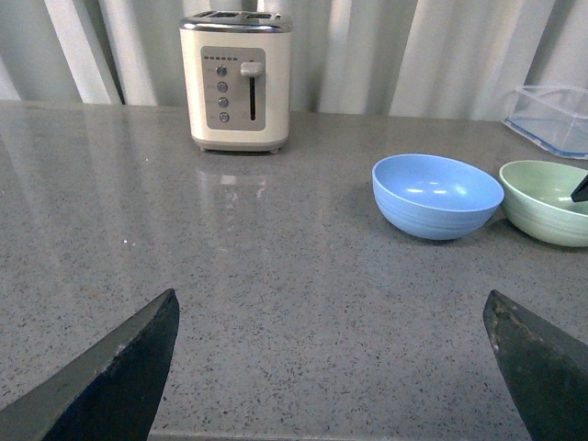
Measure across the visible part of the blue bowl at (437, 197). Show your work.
Real span ≈ 12.6 cm
Opposite edges: (375, 197), (503, 197)
Apparent span = 503 - 375 = 128 px
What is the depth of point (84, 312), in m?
0.286
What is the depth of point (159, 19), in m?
0.715
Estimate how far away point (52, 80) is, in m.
0.780
